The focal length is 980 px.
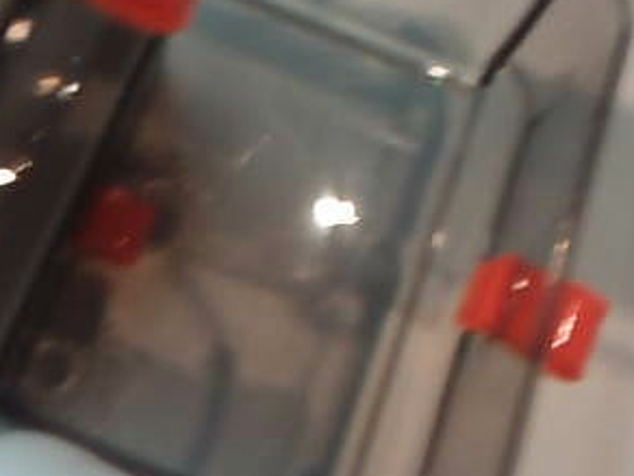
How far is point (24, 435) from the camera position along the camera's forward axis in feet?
0.379

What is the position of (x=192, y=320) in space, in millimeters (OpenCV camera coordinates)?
(-33, 22, 257)

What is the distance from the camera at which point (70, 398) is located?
244 mm

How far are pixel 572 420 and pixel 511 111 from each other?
0.090m

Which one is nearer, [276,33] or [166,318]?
[166,318]

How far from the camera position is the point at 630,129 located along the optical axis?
0.305 m

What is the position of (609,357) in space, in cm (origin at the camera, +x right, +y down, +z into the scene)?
(7.7, 3.2, 27.7)

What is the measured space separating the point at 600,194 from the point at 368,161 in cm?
6.8

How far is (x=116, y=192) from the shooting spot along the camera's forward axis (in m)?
0.264

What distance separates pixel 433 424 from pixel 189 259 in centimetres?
7.6

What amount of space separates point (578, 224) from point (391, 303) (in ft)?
0.195

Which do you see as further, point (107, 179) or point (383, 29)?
point (383, 29)

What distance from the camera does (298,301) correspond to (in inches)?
10.44

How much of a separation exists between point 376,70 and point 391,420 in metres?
0.103

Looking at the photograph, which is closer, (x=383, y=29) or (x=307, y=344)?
(x=307, y=344)

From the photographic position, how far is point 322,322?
0.264 metres

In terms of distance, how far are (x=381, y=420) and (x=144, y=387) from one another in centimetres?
6.1

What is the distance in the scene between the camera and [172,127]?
10.85 inches

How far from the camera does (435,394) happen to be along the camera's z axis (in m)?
0.264

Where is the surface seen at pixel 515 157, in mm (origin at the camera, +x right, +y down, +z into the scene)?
(57, -24, 294)

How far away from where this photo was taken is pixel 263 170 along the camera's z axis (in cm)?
27.7
